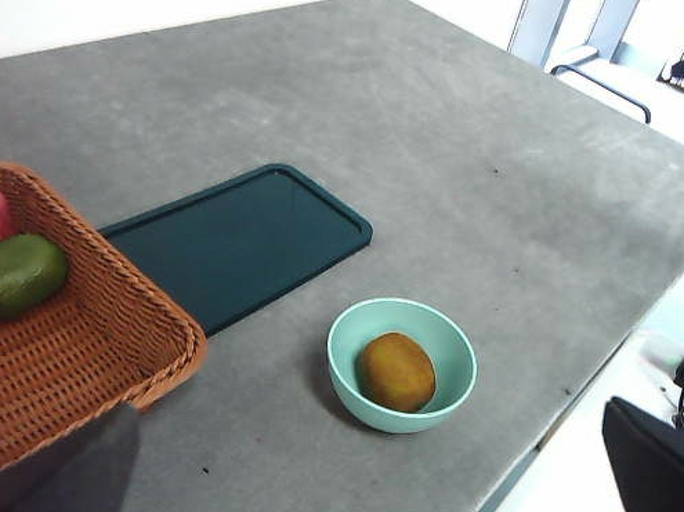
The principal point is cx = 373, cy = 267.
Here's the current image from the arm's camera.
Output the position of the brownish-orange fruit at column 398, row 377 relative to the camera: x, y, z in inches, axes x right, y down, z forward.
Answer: 0.8, 3.4, 19.3
